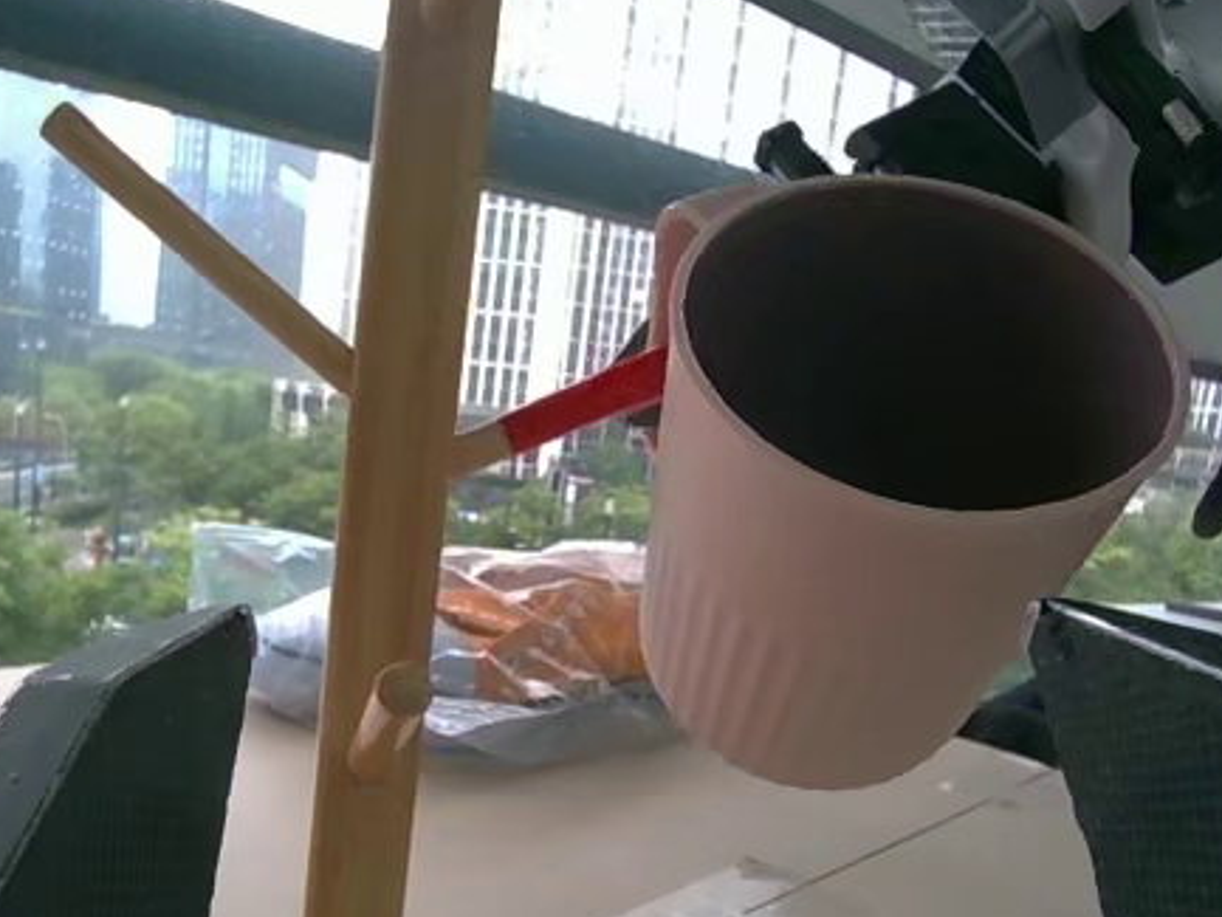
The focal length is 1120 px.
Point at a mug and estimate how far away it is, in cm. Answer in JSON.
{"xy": [884, 540], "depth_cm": 15.6}
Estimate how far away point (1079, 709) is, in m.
0.093
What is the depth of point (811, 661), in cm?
18.6
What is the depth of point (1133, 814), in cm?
8.5
